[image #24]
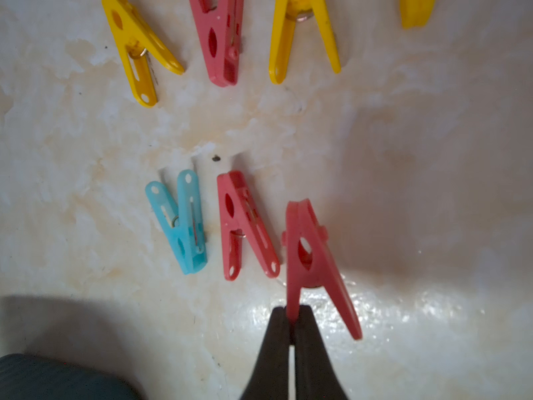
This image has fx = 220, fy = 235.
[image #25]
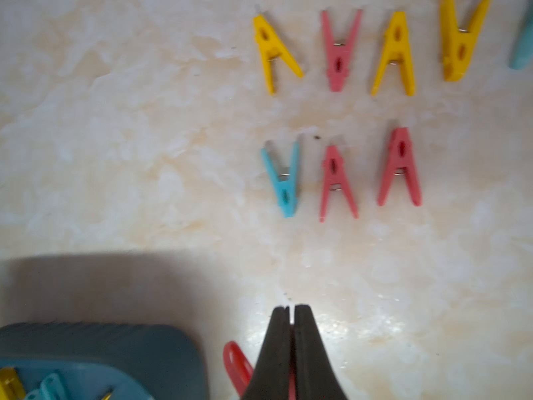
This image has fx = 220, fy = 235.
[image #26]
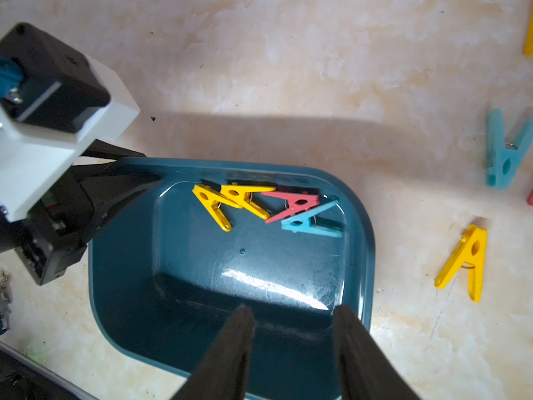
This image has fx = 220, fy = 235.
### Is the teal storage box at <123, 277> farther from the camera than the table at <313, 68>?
yes

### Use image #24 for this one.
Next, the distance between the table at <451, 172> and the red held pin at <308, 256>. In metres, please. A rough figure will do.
about 0.07 m

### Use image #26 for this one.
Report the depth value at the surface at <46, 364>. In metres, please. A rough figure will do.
about 0.36 m

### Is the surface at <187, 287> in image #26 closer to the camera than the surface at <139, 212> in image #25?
no

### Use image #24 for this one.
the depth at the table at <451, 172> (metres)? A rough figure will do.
about 0.08 m

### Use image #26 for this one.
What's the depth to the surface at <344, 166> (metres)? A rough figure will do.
about 0.20 m

